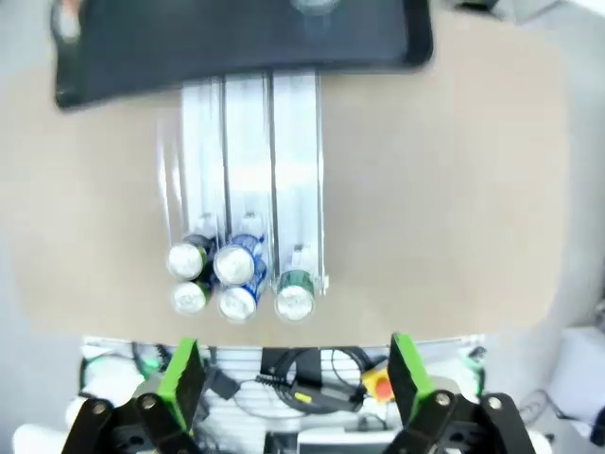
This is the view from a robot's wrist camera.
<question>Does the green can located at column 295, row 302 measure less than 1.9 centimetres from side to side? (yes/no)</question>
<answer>No</answer>
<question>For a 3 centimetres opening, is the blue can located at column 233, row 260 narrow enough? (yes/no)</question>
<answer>No</answer>
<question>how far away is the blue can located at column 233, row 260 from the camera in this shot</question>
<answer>About 42.1 centimetres</answer>
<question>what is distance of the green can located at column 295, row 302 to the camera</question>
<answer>About 42.9 centimetres</answer>
